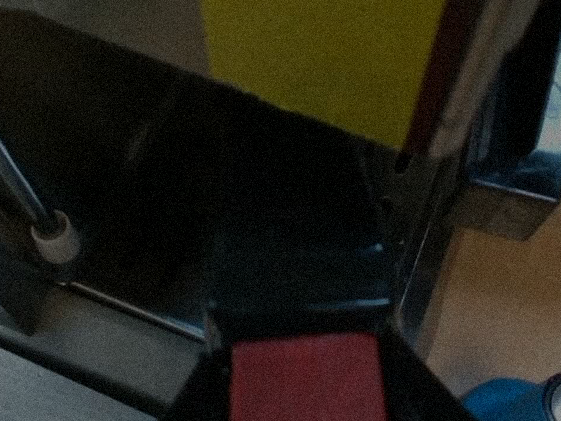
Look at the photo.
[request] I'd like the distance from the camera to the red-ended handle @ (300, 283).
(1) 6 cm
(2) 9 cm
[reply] 2
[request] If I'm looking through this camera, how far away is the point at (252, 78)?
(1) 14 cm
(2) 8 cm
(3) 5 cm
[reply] 2
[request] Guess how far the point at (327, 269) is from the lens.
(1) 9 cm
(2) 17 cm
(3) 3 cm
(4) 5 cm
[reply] 1
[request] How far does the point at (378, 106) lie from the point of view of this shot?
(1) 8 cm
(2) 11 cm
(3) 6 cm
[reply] 1
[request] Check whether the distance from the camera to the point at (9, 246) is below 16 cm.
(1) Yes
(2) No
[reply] 2
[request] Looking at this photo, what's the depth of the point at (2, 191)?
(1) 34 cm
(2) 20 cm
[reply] 2
